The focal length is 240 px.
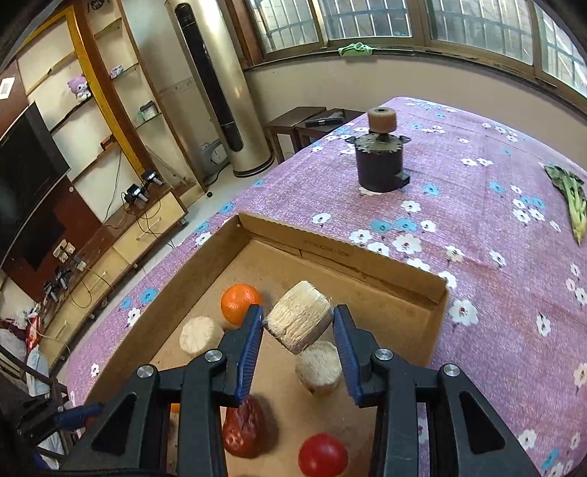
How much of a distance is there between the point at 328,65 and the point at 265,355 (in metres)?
1.517

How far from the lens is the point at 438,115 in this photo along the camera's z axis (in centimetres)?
38.5

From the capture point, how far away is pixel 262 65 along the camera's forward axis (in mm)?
1448

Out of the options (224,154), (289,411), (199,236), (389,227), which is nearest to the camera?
(289,411)

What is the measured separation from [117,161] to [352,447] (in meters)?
2.068

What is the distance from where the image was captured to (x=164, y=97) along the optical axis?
1.432 m

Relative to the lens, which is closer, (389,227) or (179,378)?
(179,378)

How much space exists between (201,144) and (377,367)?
2155mm

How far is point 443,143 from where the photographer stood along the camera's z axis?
0.307 metres

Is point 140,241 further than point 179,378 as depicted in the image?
Yes

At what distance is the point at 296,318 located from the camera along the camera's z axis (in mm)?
107

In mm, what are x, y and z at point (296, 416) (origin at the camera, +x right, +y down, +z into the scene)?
(2, 120, 126)

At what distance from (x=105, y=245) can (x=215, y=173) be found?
1.201 m

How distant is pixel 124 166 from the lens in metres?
1.458

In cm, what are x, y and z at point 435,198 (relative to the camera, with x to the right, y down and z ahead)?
(16.1, -4.7, 23.0)

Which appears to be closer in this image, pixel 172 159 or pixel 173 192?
pixel 173 192

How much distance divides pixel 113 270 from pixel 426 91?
7.227ft

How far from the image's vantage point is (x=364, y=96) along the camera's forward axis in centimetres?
113.8

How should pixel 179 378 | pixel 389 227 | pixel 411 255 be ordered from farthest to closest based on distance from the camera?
pixel 389 227 > pixel 411 255 > pixel 179 378

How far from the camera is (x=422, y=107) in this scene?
41.8cm

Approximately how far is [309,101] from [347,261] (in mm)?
1595

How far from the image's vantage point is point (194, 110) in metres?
1.653

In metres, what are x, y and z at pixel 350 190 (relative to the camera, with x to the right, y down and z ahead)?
(0.069, -0.059, 0.275)
